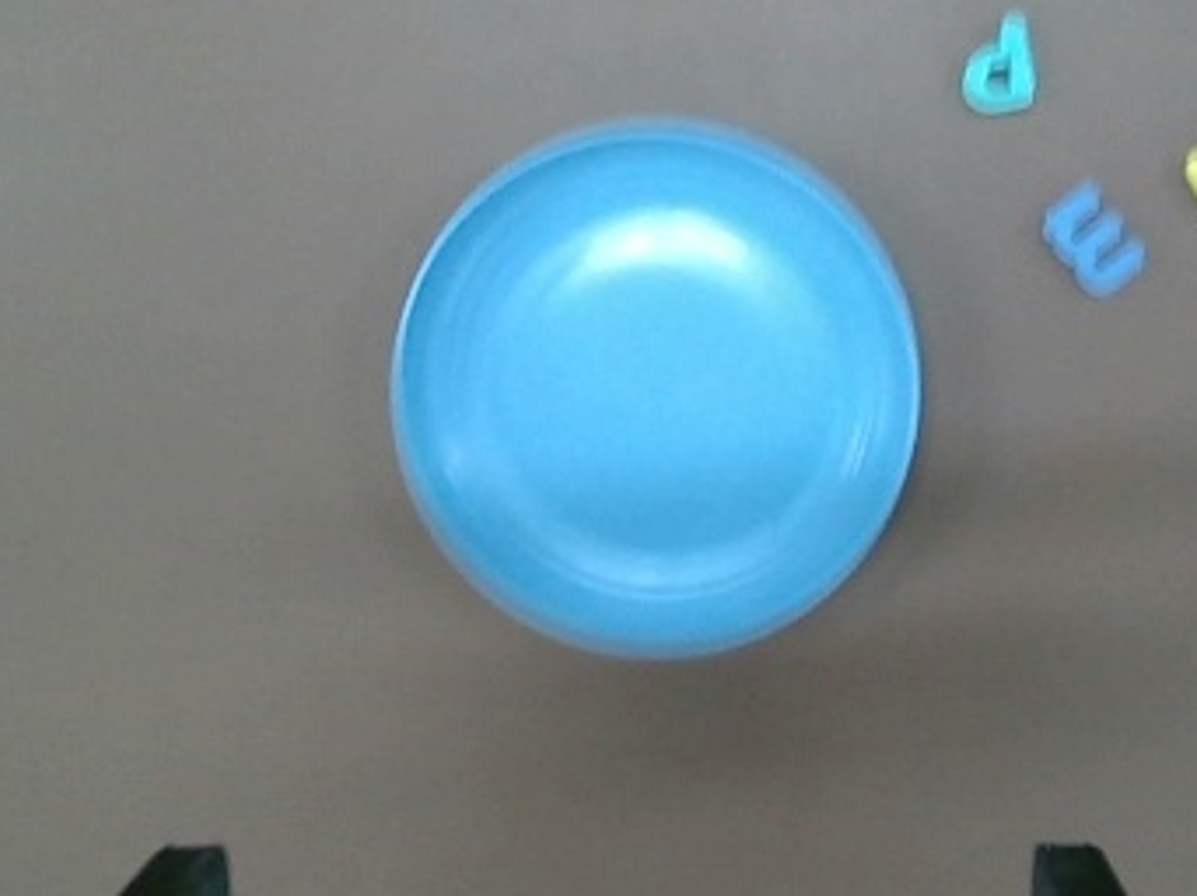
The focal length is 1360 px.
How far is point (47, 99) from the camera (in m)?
0.53
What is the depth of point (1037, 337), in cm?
51.7
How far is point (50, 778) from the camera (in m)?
0.57
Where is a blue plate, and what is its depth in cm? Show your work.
Pixel: (659, 355)
Edge pixels: (656, 124), (656, 656)
Span in the image = 656 - 124 = 532 px
Real span ~ 20.1 cm
Distance = focal length * real span / span in the image = 1360 * 20.1 / 532 = 51.4 cm
